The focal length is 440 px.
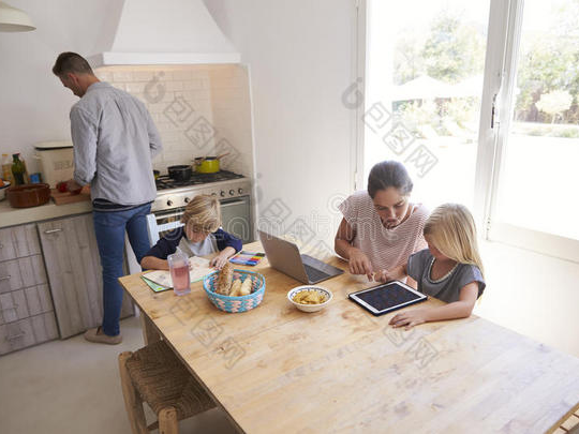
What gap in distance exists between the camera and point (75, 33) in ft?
10.4

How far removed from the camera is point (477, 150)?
2083 millimetres

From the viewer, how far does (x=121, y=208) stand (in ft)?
8.79

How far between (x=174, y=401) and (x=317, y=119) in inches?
76.3

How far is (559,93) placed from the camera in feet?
5.90

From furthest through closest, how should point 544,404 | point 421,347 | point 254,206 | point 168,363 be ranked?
point 254,206, point 168,363, point 421,347, point 544,404

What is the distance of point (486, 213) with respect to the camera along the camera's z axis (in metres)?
2.09

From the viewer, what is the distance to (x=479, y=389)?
1.13m

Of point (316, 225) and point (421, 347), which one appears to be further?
point (316, 225)

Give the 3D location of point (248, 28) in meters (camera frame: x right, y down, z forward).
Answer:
(-0.31, -1.41, 3.26)

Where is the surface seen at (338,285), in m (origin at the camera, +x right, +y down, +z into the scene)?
(0.20, 0.28, 1.75)

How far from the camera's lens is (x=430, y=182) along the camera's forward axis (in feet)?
7.82

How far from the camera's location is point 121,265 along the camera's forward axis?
2804mm

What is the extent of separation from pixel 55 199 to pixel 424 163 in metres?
2.25

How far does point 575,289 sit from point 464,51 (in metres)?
1.18

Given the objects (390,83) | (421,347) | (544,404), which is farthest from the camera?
(390,83)

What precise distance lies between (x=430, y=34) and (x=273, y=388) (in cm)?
193

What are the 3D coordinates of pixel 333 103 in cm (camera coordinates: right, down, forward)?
(28, -71, 274)

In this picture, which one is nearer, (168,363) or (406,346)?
(406,346)

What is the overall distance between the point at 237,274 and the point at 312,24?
1797 millimetres

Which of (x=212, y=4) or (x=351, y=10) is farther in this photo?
(x=212, y=4)

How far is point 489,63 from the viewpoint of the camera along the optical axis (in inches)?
77.3

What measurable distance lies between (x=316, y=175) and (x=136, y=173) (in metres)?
1.17
